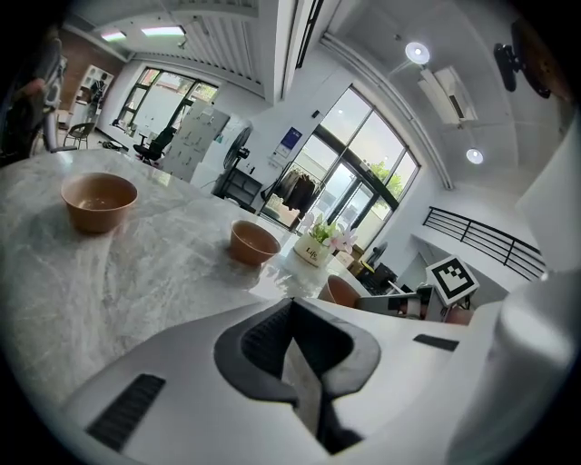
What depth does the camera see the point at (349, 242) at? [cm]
41.6

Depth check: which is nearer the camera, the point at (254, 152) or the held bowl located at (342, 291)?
held bowl located at (342, 291)

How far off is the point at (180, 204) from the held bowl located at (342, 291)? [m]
0.408

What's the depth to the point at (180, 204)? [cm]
28.0

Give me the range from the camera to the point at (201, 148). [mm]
2164

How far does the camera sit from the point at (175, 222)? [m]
0.223

